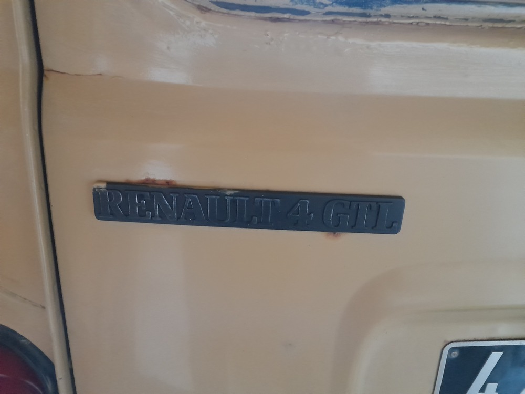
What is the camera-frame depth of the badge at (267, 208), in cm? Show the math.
Edge pixels: (93, 200), (403, 215)
Physical span across the line of sight ≈ 21.3 cm
Span in pixels = √((403 − 93)² + (215 − 200)²) = 310 px
Focal length ≈ 380 px
Distance from the camera = focal length × physical span / span in pixels = 380 × 21.3 / 310 = 26.1 cm
